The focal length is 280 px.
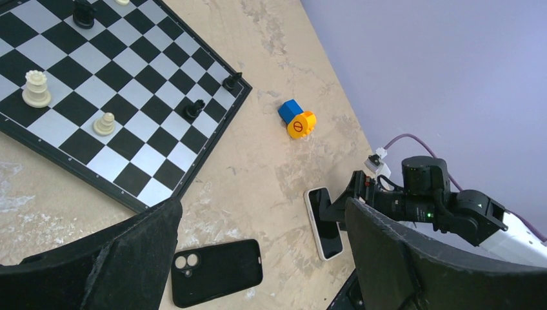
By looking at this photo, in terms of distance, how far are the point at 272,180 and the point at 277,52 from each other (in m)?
0.323

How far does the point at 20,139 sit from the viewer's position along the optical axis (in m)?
0.307

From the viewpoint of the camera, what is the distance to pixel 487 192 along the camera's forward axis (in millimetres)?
699

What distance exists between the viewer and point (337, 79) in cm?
82.0

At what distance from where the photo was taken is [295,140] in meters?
0.626

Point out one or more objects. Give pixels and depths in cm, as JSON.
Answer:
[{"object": "chessboard", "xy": [155, 135], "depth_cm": 40.4}, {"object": "phone", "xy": [215, 273], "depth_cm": 42.2}]

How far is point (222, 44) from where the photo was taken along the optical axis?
56.5 cm

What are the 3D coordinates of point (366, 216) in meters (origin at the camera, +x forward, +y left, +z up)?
(0.115, -0.037, -0.024)

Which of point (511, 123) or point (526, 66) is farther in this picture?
point (511, 123)

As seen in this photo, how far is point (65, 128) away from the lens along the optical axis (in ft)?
1.099

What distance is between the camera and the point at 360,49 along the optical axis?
77.1 cm

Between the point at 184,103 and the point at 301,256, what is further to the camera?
the point at 301,256

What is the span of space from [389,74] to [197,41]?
20.21 inches

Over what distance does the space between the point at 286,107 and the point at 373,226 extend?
507 millimetres

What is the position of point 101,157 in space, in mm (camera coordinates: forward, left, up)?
(352, 226, 0)

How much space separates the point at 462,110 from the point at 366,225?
710 mm

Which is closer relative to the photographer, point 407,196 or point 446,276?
point 446,276

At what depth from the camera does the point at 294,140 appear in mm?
624
